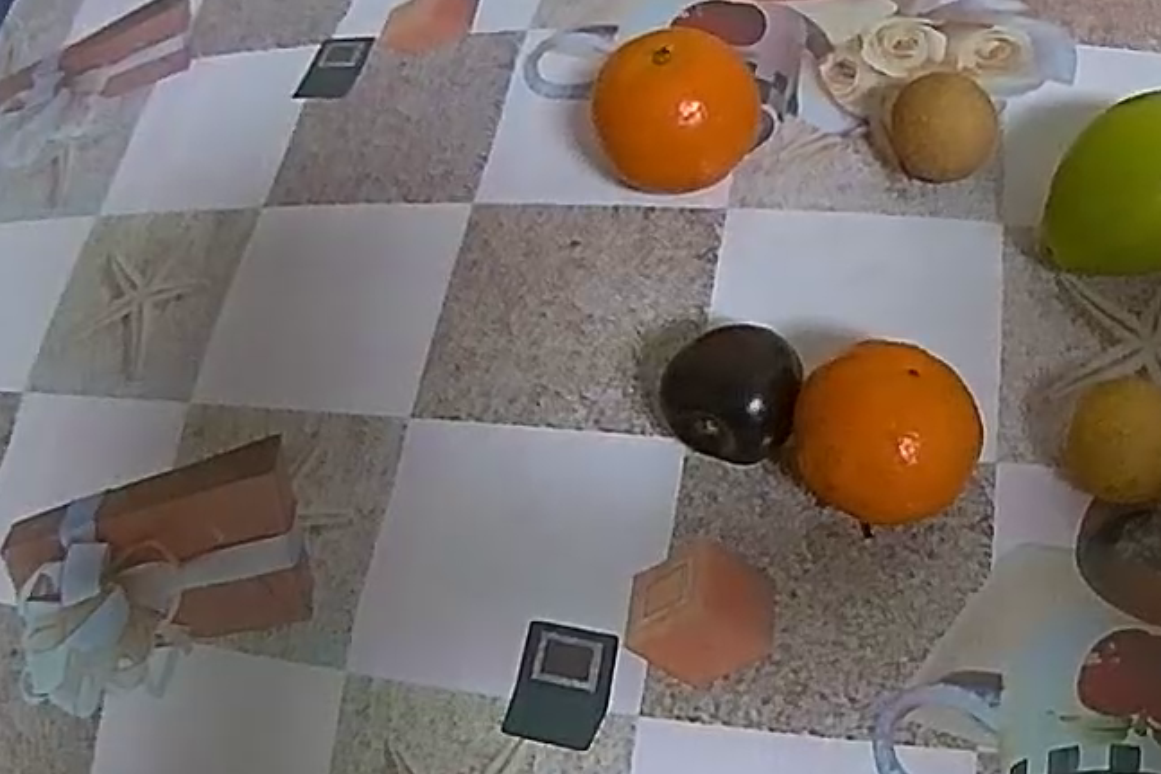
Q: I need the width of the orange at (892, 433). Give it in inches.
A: 1.4 inches
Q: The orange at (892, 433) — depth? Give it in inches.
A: 7.9 inches
